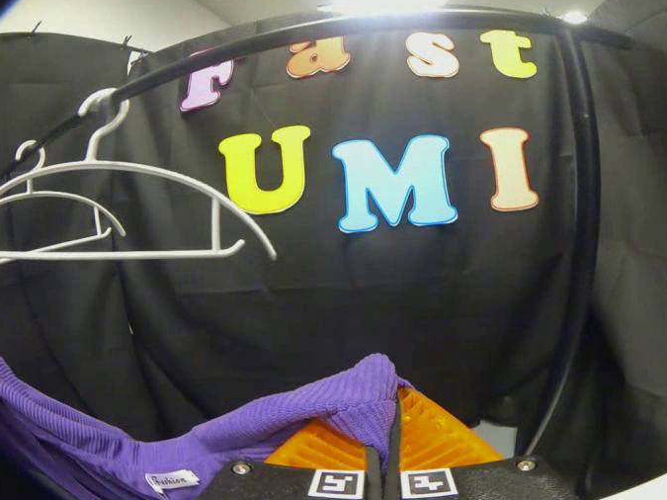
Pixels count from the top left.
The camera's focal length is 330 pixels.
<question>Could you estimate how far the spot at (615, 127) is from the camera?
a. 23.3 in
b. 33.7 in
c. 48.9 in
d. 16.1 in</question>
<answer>a</answer>
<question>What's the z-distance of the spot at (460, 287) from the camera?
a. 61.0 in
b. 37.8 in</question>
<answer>b</answer>
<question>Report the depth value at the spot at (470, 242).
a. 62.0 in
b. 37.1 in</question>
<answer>b</answer>
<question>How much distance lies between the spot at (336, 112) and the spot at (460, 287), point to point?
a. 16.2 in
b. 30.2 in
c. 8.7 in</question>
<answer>b</answer>
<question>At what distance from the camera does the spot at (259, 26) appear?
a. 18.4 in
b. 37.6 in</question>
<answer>b</answer>
